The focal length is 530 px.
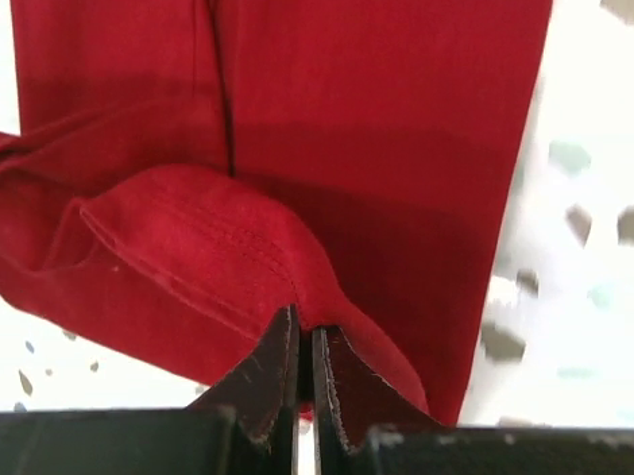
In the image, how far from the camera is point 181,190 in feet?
0.606

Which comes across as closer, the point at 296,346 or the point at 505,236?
the point at 296,346

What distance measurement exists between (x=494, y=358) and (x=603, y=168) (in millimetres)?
84

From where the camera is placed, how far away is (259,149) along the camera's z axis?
0.745 feet

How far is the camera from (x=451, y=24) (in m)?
0.189

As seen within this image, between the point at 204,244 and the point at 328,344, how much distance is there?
7.3cm

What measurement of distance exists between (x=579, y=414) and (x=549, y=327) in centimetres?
3.8

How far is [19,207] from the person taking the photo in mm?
217

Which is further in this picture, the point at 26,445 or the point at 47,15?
the point at 47,15

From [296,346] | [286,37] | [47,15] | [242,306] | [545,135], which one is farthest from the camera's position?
[47,15]

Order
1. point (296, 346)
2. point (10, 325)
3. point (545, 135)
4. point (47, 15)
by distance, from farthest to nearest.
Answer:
1. point (10, 325)
2. point (47, 15)
3. point (545, 135)
4. point (296, 346)

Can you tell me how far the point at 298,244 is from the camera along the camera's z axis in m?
0.157

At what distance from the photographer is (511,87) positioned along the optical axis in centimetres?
18.6

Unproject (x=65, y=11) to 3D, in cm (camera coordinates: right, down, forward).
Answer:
(-11.8, -10.6, 24.9)

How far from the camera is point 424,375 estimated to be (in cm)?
21.7

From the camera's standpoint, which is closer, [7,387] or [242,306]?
[242,306]

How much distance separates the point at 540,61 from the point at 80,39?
0.203m

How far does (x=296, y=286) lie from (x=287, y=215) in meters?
0.031

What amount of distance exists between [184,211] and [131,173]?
6.6 cm

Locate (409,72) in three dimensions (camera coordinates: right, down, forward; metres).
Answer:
(0.034, -0.061, 0.198)

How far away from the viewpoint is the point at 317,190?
22.0 cm

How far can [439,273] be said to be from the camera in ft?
0.685

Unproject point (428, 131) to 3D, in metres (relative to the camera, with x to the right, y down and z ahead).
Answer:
(0.041, -0.039, 0.200)
